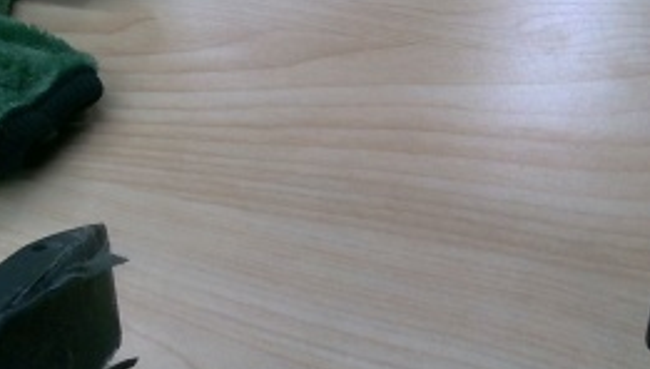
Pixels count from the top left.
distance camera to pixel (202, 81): 0.195 meters
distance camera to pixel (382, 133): 0.168 meters
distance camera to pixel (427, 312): 0.126 meters
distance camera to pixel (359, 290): 0.132 meters
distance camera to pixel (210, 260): 0.143 meters
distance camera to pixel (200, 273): 0.141 meters
